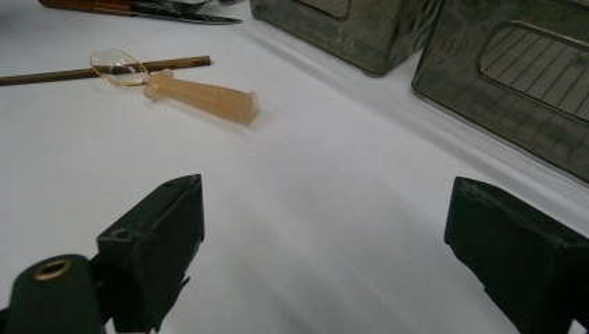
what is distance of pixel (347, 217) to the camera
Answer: Pixel (347, 217) sits about 14.9 cm away.
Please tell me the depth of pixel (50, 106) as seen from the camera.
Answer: About 20.8 cm.
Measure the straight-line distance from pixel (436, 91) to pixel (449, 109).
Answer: Just about 1.4 cm.
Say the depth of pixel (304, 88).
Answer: Maybe 21.6 cm.
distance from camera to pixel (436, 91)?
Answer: 19.4 cm, roughly.
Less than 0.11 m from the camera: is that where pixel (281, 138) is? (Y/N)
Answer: N.
